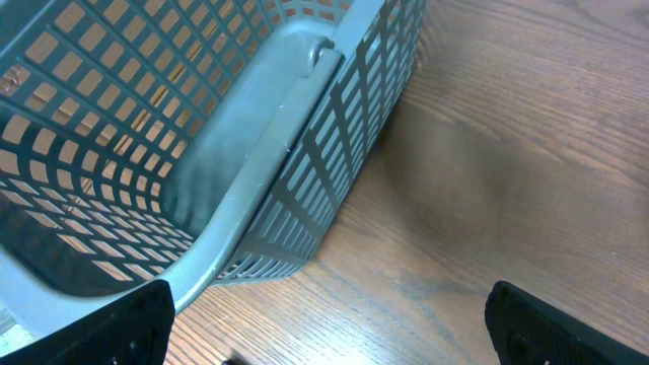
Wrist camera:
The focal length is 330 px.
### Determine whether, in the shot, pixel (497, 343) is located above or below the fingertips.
below

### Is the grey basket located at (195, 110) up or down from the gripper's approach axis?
down

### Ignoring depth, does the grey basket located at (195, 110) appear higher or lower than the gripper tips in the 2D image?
higher

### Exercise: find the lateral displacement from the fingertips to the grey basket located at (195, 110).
left by 17.8 cm

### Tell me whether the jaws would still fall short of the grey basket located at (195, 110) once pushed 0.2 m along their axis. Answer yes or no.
yes

